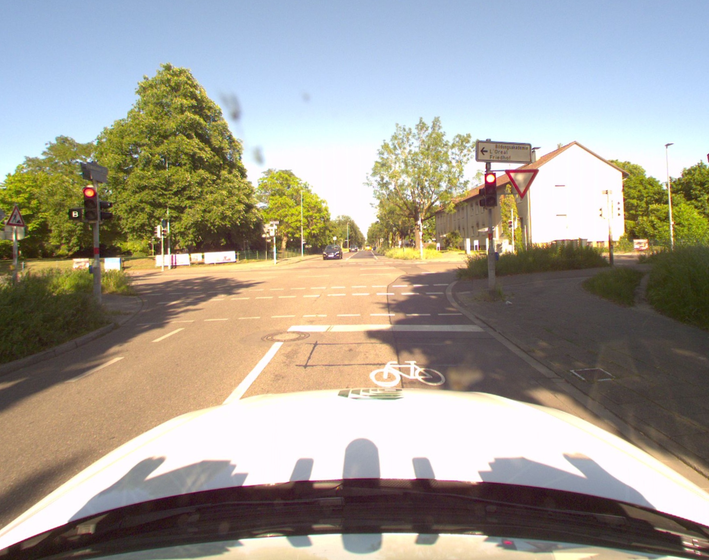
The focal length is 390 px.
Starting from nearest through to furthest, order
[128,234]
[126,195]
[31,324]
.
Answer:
1. [31,324]
2. [126,195]
3. [128,234]

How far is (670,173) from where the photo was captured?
30.3 metres

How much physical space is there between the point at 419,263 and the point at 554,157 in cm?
1937

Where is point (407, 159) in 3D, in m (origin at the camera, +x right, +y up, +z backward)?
(4.46, 10.06, -32.28)

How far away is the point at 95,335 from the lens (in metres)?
7.42

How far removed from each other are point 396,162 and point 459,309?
32.4m

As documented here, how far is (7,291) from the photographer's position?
21.9 ft

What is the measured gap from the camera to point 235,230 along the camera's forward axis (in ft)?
108

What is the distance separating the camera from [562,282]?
10721 millimetres

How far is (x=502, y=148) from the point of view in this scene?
369 inches

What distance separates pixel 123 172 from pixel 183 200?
4555mm

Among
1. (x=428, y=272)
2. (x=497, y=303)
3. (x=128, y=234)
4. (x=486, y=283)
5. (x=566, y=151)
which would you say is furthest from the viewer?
(x=566, y=151)

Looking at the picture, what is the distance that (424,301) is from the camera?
997 centimetres

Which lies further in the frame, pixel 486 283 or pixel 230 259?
pixel 230 259

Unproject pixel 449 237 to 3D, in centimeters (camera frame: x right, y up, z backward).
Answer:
(1130, 506, -4576)

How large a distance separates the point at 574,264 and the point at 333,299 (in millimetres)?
9104

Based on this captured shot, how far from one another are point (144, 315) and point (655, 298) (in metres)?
11.1

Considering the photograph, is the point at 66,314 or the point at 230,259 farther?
the point at 230,259

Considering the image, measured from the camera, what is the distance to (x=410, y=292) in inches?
451

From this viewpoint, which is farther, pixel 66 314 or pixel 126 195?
pixel 126 195

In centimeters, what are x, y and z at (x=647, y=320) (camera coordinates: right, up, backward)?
(486, -66, -647)

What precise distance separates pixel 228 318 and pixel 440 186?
94.9 ft

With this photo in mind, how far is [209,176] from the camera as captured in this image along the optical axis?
31066mm
